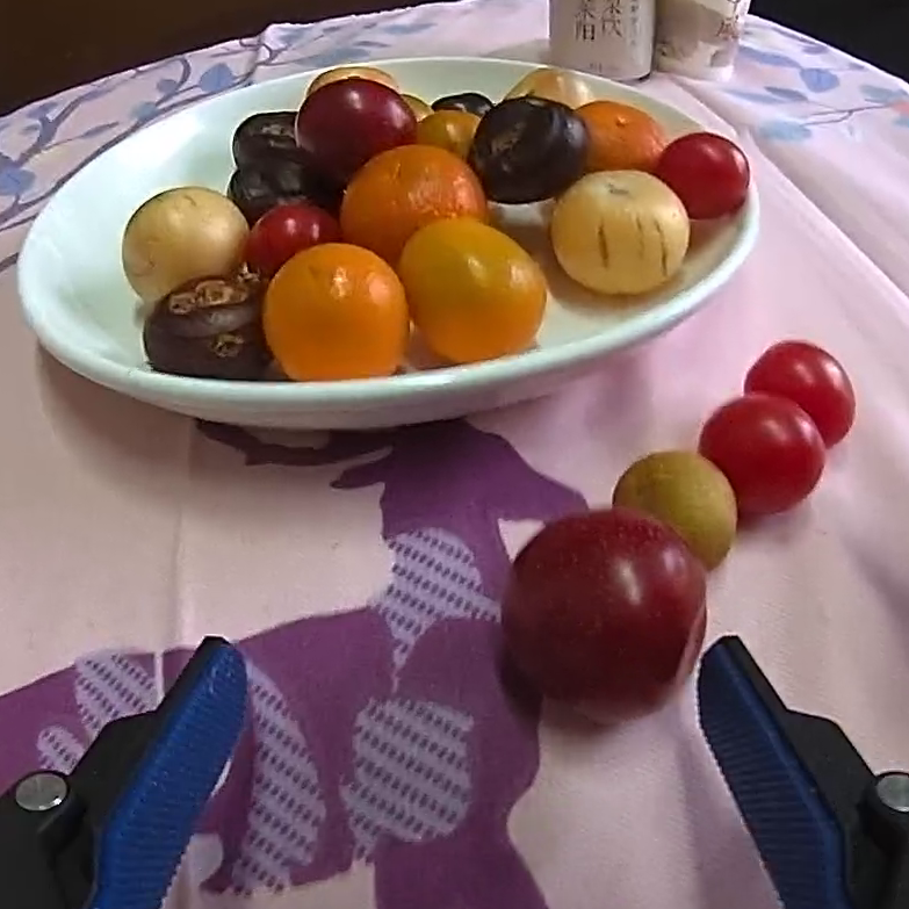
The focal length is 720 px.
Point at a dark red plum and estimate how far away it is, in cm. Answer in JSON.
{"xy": [604, 612], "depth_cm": 11.7}
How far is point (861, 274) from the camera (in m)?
0.235
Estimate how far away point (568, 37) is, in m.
0.370
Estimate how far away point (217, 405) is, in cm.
14.8
